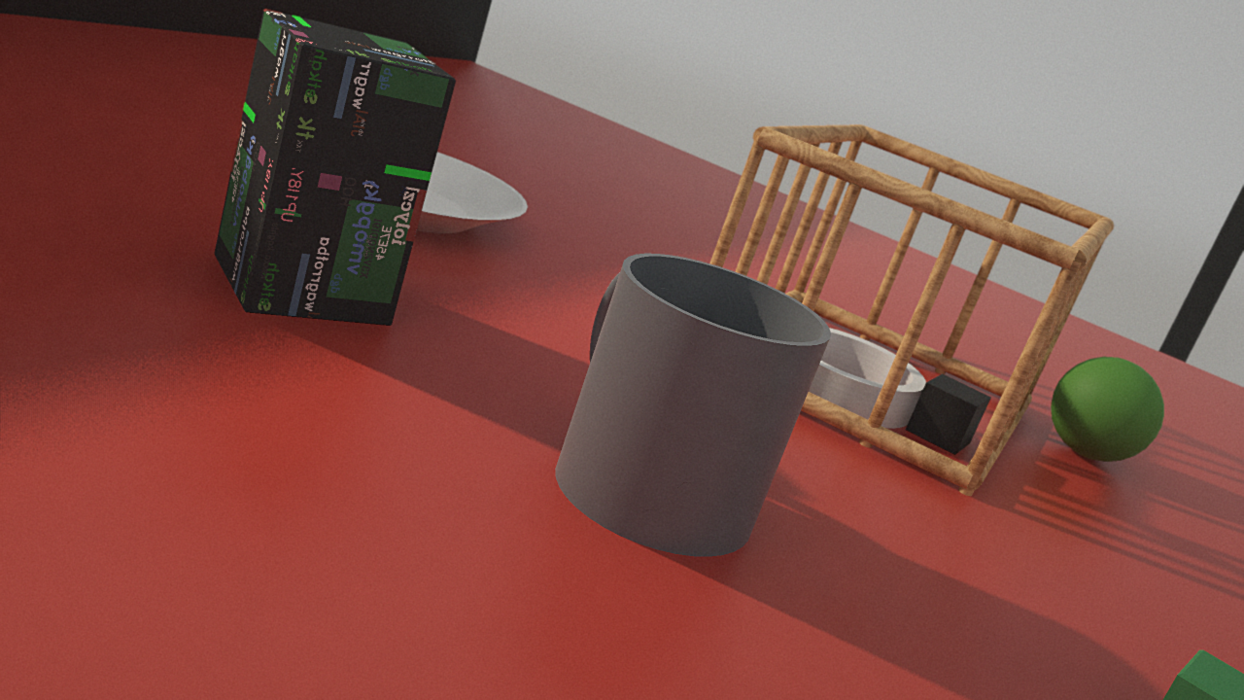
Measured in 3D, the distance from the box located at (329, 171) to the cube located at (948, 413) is 0.369 m.
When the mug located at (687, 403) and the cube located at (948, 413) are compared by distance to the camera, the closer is the mug.
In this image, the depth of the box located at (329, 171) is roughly 0.532 m.
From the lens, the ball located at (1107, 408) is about 0.707 m away.
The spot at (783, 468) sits 0.574 m from the camera.
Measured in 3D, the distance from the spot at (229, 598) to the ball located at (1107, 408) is 0.549 m.
